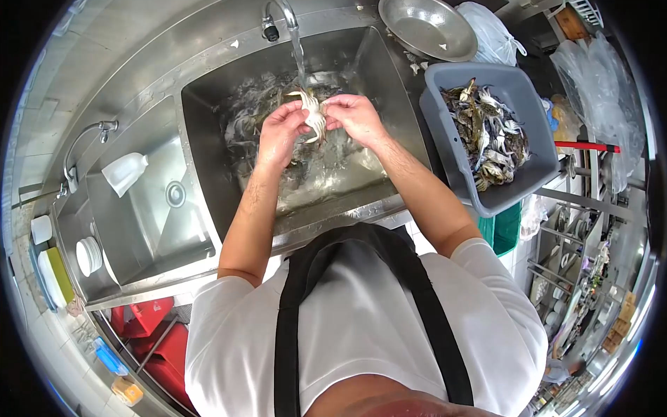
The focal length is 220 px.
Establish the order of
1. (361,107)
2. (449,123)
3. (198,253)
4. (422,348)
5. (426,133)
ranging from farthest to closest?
(198,253)
(426,133)
(449,123)
(361,107)
(422,348)

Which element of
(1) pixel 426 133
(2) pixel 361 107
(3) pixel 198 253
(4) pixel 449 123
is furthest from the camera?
(3) pixel 198 253

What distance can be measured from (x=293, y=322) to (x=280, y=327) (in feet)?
0.05

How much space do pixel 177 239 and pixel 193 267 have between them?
37.5 centimetres

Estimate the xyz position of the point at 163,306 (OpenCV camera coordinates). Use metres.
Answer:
(-1.366, 0.781, 1.193)

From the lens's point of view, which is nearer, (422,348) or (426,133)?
(422,348)

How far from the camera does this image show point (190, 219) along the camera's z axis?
2.525 feet

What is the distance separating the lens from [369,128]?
347 mm

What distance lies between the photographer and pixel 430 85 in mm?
378

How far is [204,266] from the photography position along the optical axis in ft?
1.71

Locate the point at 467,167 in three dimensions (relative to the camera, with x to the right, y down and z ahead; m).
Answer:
(0.281, -0.087, 0.386)

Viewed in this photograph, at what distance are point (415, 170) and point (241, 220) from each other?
0.32 metres

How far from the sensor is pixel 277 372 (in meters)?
0.15

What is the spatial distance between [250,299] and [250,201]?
0.18m

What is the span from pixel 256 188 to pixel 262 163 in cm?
4.6

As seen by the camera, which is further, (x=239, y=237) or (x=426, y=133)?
(x=426, y=133)

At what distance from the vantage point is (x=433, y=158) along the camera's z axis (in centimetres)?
53.5

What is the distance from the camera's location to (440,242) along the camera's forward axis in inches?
13.67

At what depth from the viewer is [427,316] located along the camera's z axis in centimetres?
18.0

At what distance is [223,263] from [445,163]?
1.842 ft

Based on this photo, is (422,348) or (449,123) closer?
(422,348)

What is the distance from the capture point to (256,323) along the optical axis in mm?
199

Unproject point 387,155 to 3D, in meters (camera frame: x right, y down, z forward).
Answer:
(0.092, -0.092, 0.357)
